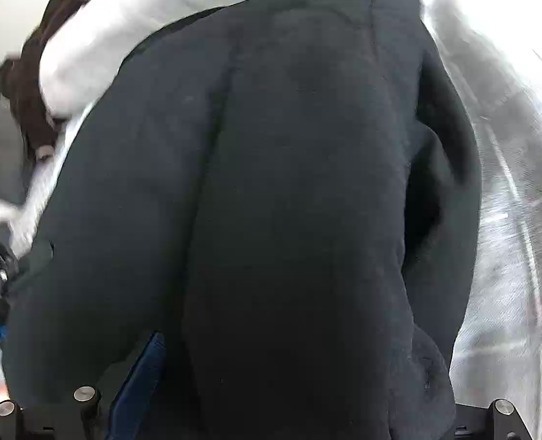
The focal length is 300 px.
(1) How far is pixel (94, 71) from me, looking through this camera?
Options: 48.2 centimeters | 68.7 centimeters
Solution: 48.2 centimeters
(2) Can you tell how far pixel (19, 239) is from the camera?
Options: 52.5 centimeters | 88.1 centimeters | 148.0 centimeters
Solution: 88.1 centimeters
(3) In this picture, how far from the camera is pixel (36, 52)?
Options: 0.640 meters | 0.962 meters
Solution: 0.640 meters
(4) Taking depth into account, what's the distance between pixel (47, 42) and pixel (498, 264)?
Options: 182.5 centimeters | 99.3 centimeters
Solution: 99.3 centimeters
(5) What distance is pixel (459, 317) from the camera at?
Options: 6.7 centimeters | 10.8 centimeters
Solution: 10.8 centimeters
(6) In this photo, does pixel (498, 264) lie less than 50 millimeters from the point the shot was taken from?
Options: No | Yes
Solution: No
